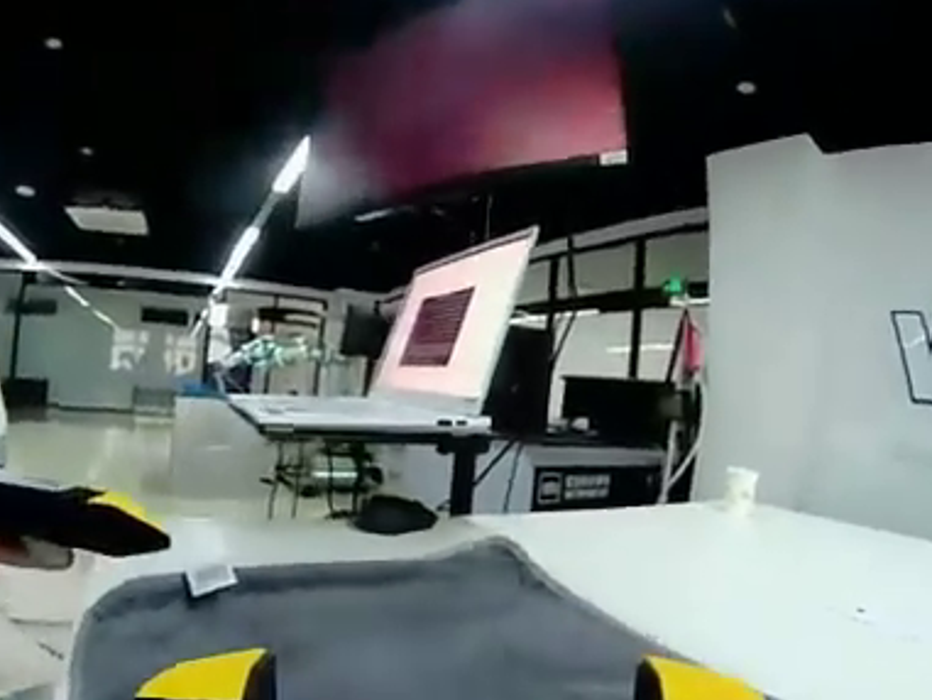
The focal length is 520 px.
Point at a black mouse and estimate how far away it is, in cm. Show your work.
Position in the image: (387, 515)
Opposite edges: (358, 515), (436, 515)
Span in pixels = 436 − 358 = 78 px
Actual span ≈ 9.0 cm
Depth = focal length × actual span / span in pixels = 520 × 9.0 / 78 = 60.0 cm
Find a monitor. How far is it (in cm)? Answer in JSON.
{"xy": [451, 324], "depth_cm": 68.6}
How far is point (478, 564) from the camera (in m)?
0.419
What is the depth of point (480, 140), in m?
0.566
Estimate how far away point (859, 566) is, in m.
0.486
